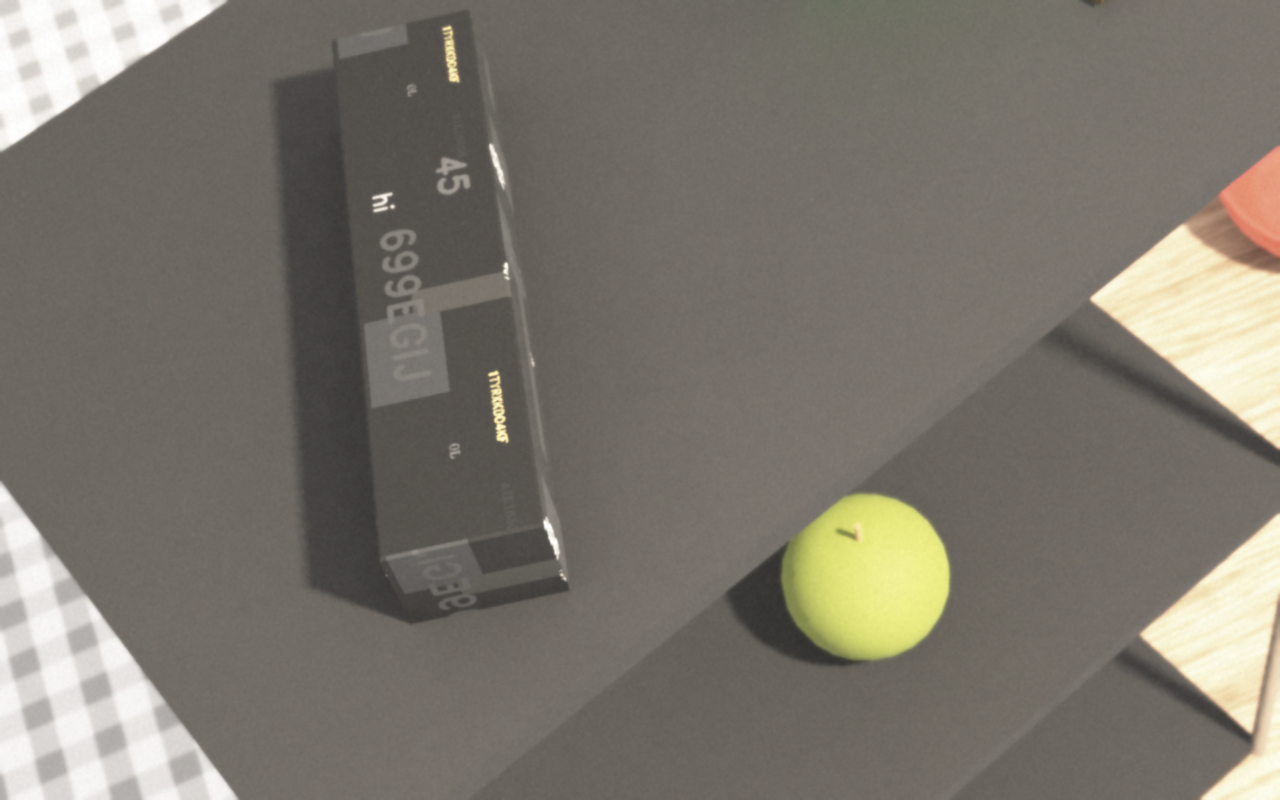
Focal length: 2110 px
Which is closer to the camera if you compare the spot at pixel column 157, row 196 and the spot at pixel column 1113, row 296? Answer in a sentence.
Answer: In the depth comparison of the spot at pixel column 157, row 196 and the spot at pixel column 1113, row 296, the closer one is the spot at pixel column 157, row 196.
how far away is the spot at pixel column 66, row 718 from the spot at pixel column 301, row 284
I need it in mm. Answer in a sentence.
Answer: As the crow flies, the spot at pixel column 301, row 284 to the spot at pixel column 66, row 718 is 1379 millimeters.
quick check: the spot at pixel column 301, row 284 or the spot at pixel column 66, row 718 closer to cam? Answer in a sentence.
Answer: The spot at pixel column 301, row 284 and the spot at pixel column 66, row 718 differ in depth, and the closer of them is the spot at pixel column 301, row 284.
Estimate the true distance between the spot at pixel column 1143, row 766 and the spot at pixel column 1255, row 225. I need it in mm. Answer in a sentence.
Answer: As the crow flies, the spot at pixel column 1143, row 766 to the spot at pixel column 1255, row 225 is 317 millimeters.
